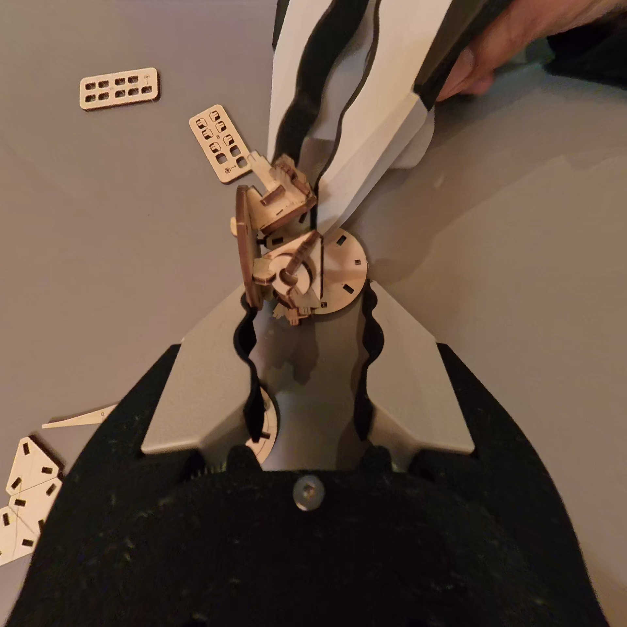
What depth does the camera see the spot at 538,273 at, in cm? 14.8 cm
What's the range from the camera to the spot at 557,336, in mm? 142 mm
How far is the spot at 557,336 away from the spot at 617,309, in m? 0.036 m
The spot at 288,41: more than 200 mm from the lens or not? no
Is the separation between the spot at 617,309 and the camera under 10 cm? no
